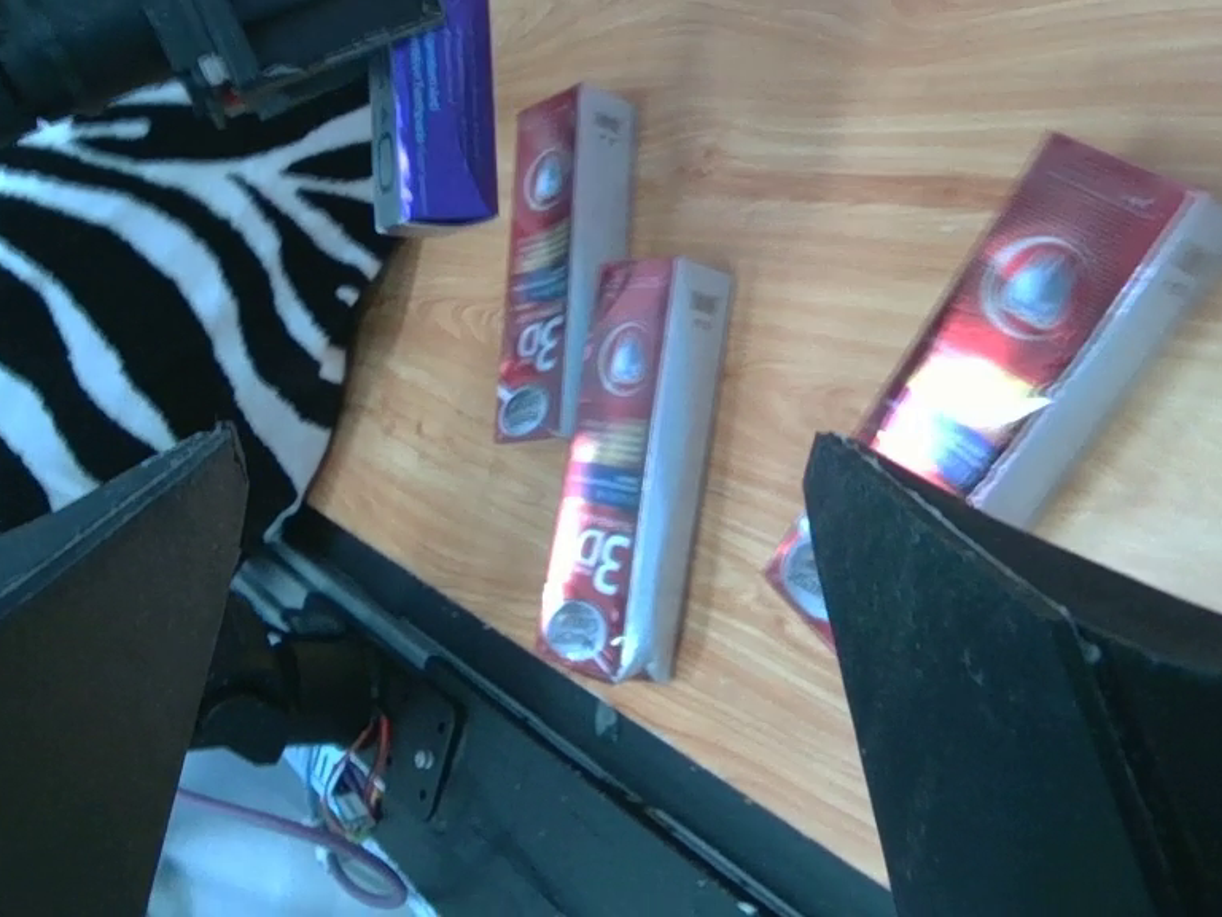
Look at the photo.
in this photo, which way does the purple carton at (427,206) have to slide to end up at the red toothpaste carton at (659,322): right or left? right
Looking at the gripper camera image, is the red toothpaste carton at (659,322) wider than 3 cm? yes
